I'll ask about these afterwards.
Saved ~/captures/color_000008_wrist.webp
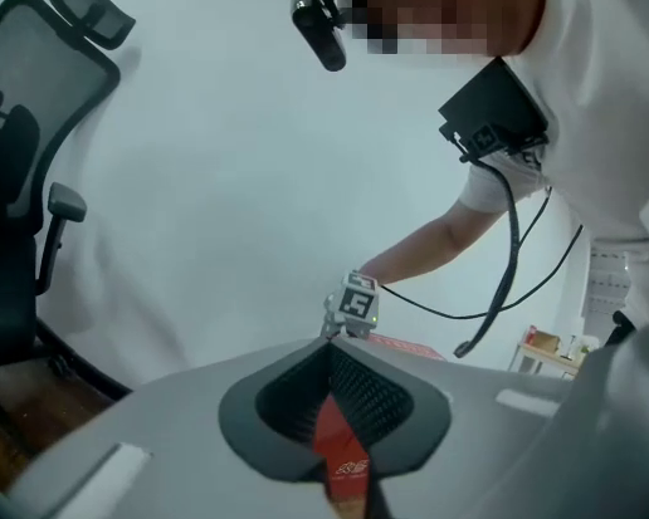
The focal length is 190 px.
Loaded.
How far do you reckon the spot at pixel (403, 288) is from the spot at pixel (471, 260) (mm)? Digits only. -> 322
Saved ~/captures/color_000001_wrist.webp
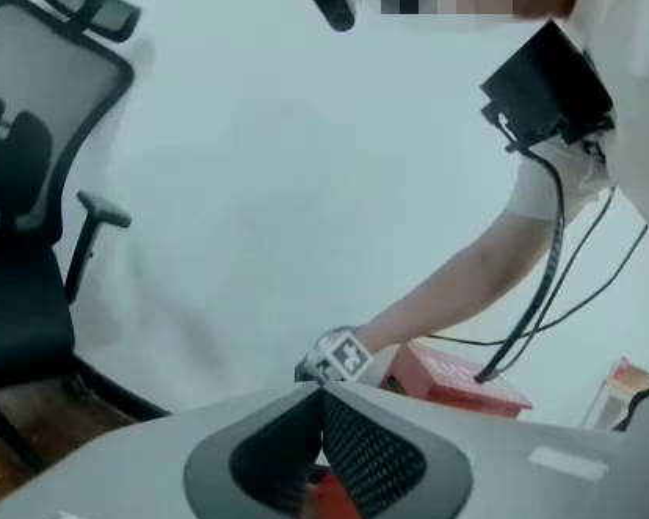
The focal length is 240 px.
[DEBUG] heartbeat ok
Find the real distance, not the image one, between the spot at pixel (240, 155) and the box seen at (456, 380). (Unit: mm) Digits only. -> 667
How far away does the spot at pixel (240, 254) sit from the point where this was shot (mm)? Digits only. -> 522
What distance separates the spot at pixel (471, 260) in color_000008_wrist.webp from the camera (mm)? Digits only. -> 587
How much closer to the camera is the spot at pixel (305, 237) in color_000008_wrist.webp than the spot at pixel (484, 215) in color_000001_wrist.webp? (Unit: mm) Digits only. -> 73
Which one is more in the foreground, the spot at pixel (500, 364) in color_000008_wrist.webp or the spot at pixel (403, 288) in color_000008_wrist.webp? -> spot at pixel (403, 288) in color_000008_wrist.webp
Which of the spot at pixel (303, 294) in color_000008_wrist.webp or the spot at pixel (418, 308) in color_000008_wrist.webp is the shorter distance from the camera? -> spot at pixel (303, 294) in color_000008_wrist.webp
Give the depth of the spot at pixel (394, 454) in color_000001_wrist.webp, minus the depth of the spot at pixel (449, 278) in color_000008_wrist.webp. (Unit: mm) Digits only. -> -509
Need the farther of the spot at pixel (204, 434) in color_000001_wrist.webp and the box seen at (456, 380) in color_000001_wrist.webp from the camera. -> box seen at (456, 380) in color_000001_wrist.webp
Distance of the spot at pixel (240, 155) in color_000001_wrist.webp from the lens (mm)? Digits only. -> 521
